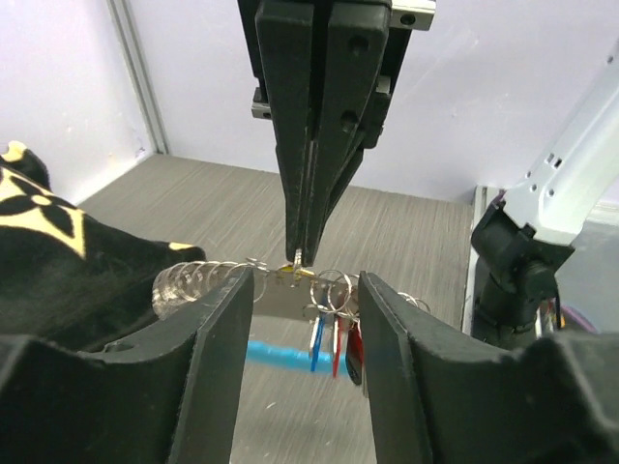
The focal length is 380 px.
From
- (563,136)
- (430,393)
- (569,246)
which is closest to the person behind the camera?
(430,393)

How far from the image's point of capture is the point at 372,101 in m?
0.19

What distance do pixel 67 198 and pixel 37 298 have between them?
16.93 inches

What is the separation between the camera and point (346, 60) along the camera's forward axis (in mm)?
148

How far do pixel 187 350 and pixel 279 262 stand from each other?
0.50 m

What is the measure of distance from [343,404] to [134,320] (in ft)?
0.84

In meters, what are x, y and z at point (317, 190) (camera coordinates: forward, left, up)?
(0.182, -0.004, 0.021)

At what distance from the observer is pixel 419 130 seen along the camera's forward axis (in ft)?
2.27

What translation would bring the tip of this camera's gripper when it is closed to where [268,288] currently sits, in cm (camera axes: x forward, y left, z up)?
(5.0, 2.0, -1.2)

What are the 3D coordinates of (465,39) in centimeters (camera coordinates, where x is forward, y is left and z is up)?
(58.2, -24.2, 30.2)

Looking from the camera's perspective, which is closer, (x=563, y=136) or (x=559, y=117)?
(x=563, y=136)

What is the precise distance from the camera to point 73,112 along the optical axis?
2.335ft

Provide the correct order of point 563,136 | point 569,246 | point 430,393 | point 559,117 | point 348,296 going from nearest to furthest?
point 430,393, point 348,296, point 563,136, point 569,246, point 559,117

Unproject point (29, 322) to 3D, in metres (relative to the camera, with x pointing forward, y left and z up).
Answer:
(0.372, 0.279, -0.088)

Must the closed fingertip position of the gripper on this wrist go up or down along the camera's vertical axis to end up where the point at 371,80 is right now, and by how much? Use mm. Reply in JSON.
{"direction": "up", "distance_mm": 79}

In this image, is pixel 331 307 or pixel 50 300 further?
pixel 50 300

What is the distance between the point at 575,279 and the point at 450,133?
0.31 m

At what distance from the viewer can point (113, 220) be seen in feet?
2.22

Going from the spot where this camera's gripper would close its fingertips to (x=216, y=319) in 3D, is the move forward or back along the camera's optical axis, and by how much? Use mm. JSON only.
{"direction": "back", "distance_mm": 56}

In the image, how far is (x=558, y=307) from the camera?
1.417 ft

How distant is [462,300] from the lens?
0.50 m

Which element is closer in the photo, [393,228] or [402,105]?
[393,228]

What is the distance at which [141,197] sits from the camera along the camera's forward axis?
73.6 cm

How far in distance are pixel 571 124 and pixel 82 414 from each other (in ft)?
1.30

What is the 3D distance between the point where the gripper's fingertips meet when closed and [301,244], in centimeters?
4.9

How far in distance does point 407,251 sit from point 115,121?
664 millimetres

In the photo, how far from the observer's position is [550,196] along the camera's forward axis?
342mm
